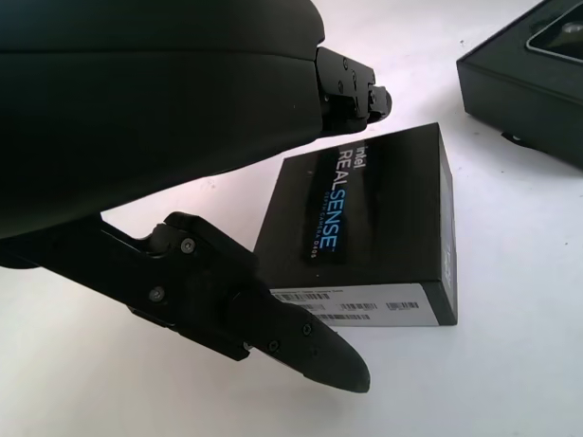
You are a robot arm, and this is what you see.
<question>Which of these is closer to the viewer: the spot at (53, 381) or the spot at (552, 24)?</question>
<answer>The nearer to the camera, of the spot at (53, 381) and the spot at (552, 24), is the spot at (552, 24).</answer>
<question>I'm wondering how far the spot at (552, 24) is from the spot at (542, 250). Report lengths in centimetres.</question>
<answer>Measured in 3D, the distance from the spot at (542, 250) to the spot at (552, 24) is 12.9 cm.</answer>
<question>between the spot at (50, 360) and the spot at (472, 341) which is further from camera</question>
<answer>Measured from the camera, the farther of the spot at (50, 360) and the spot at (472, 341) is the spot at (50, 360).</answer>
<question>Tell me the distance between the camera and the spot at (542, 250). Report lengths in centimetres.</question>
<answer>Along the camera's viewing axis, the spot at (542, 250) is 17.9 cm out.</answer>
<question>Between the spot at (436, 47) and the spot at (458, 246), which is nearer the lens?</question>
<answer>Between the spot at (458, 246) and the spot at (436, 47), the lens is nearest to the spot at (458, 246).</answer>
